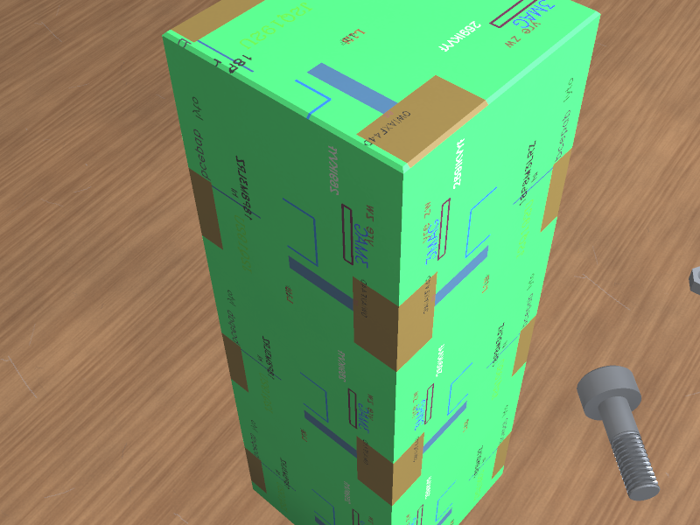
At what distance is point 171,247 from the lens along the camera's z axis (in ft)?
1.434

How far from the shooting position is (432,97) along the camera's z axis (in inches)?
7.14

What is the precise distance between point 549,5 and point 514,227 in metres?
0.054

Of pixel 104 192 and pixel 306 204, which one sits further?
pixel 104 192

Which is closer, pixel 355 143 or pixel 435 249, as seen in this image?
pixel 355 143

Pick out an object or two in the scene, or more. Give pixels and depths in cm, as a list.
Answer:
- bolt (614, 409): 35.3 cm

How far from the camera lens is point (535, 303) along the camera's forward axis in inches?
10.76

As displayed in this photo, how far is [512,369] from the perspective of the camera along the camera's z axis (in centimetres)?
29.0

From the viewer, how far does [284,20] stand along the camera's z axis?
0.657 feet

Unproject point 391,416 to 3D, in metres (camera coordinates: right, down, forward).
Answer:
(0.010, 0.039, 0.230)

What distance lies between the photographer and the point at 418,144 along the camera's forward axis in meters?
0.172

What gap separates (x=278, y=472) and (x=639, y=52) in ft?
1.149

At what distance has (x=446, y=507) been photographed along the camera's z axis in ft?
1.027

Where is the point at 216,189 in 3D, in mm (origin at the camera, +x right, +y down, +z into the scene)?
(-33, -18, 224)

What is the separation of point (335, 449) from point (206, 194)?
0.289ft

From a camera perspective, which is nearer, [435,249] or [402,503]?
[435,249]

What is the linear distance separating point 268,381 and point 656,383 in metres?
0.186

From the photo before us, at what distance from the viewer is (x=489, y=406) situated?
0.955 ft
